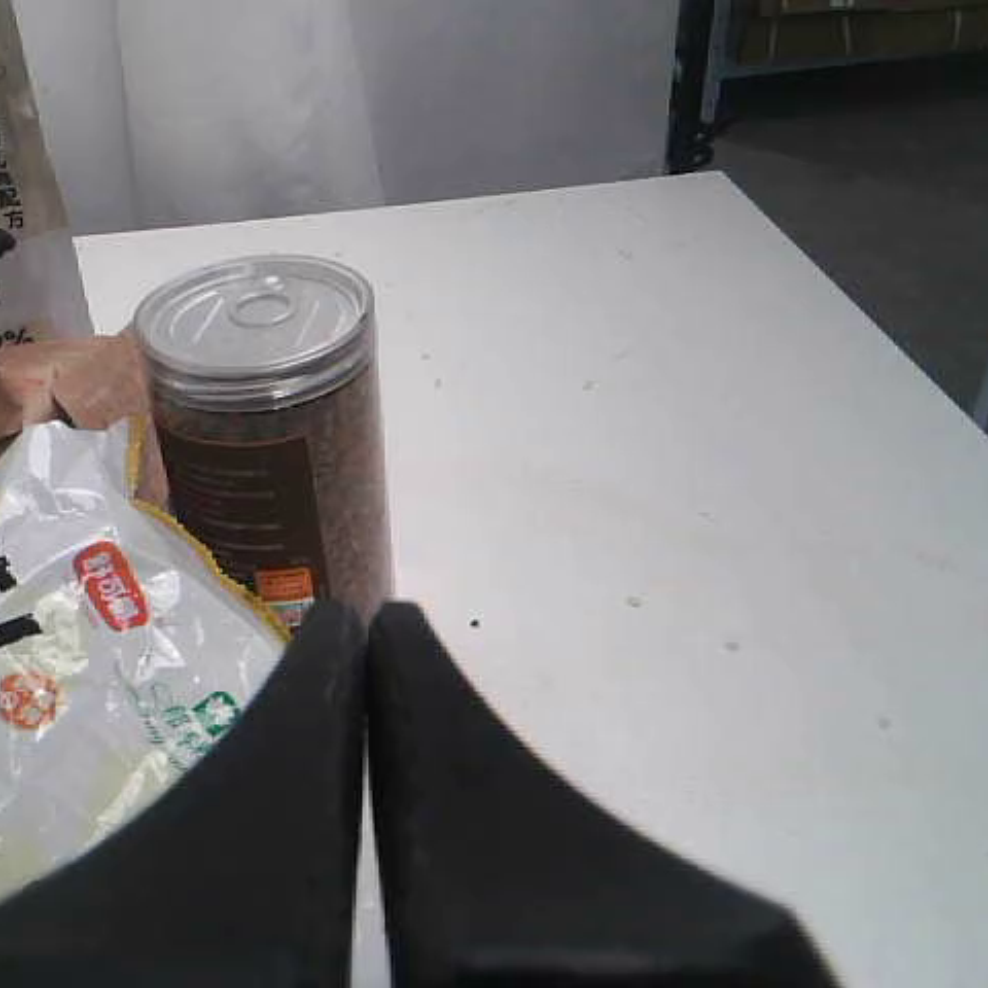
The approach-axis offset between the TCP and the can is 15.7 centimetres.
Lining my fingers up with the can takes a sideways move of 2.2 centimetres to the left.
